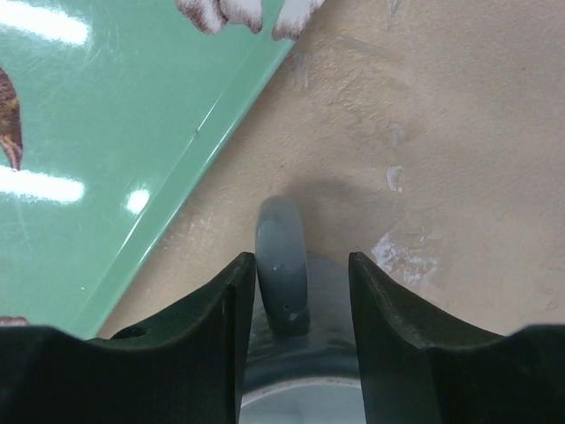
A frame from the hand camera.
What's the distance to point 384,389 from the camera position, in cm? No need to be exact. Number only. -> 8
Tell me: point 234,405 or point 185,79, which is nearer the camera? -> point 234,405
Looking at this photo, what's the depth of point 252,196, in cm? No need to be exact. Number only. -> 19
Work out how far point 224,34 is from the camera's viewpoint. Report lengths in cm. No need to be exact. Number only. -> 16
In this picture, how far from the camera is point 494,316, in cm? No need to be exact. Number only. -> 23
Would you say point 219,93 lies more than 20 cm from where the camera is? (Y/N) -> N
